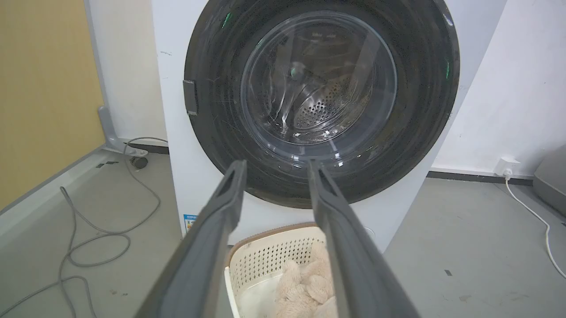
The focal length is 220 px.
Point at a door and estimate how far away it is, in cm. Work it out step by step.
Location: (424, 88)
Opposite edges: (186, 104), (453, 104)
Size in the image = 453 − 186 = 267 px
Physical size ≈ 49.6 cm
Depth = focal length × physical size / size in the image = 220 × 49.6 / 267 = 40.9 cm
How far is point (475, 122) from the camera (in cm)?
103.6
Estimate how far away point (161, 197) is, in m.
0.851
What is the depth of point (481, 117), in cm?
102.3
